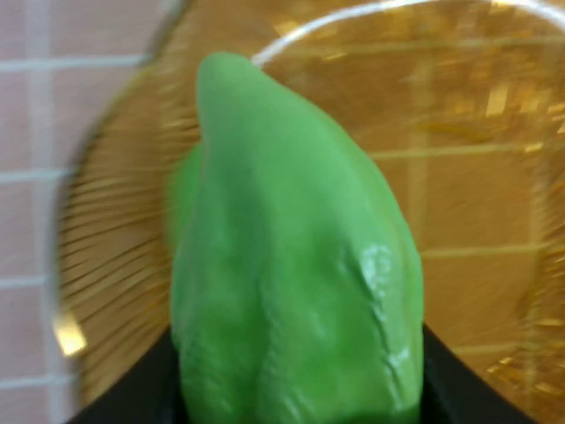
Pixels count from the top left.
camera range to the spot at [259, 372]	3.0 in.
the spot at [85, 171] distance to camera	8.0 in.
3D dist the spot at [124, 140] to the spot at [31, 86]	1.5 in.
point-to-point distance the spot at [85, 171]–the spot at [259, 372]	5.9 in.
the spot at [272, 311]/the spot at [124, 140] closer to camera	The spot at [272, 311].
measured distance the spot at [272, 311] to the spot at [394, 350]	0.7 in.
